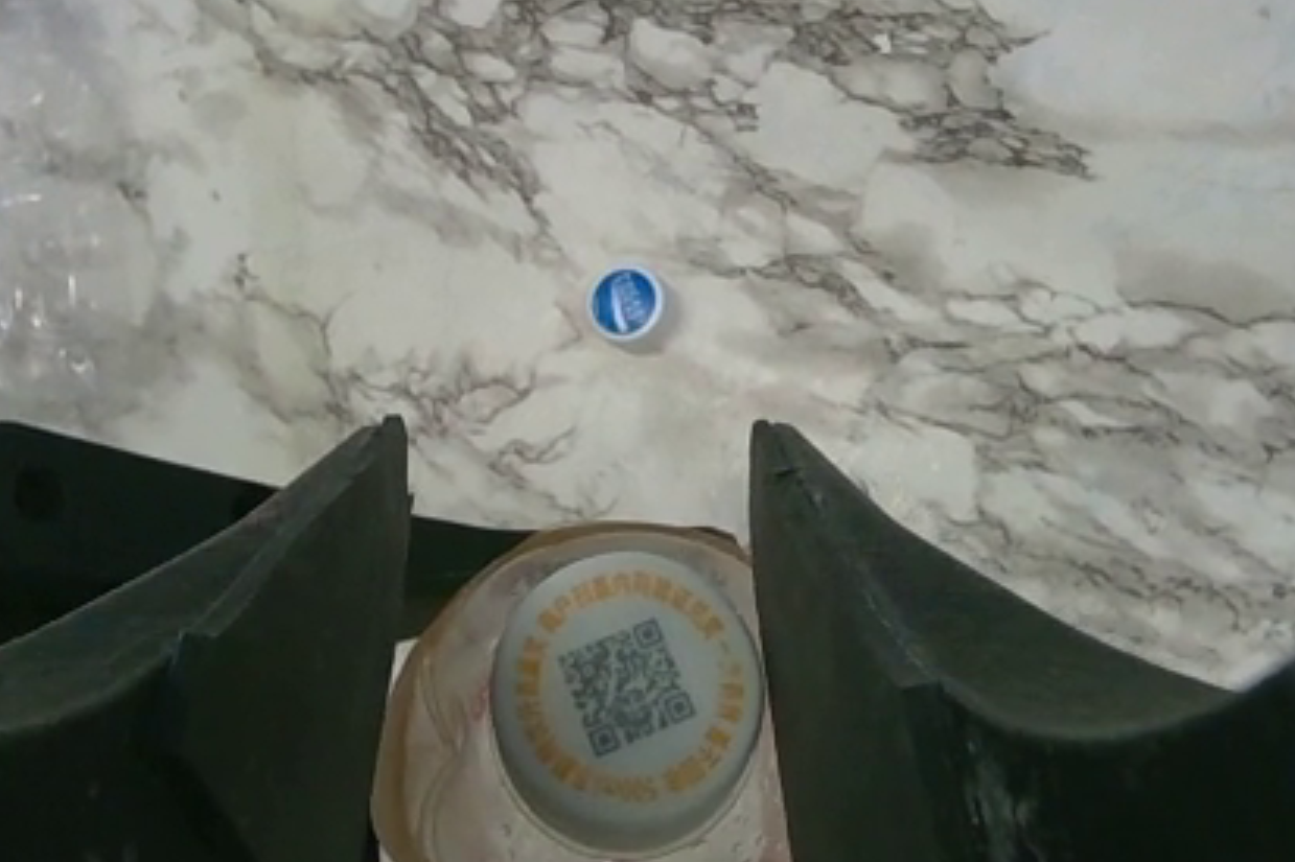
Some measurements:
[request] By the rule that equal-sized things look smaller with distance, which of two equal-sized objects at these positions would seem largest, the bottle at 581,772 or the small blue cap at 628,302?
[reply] the bottle
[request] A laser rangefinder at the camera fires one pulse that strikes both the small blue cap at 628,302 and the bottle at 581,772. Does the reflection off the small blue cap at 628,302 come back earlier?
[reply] no
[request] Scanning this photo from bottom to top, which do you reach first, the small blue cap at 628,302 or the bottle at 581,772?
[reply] the bottle
